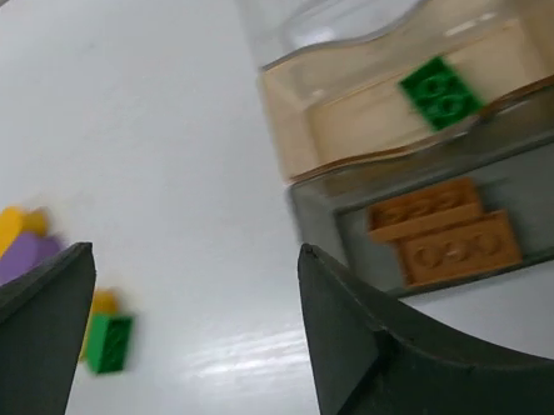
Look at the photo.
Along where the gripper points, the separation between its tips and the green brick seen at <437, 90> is 0.169 m.
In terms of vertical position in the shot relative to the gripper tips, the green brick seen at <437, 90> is further up.
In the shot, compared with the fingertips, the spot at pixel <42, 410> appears lower.
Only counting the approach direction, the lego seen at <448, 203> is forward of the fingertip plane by 0.103 m.
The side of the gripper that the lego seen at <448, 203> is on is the right.
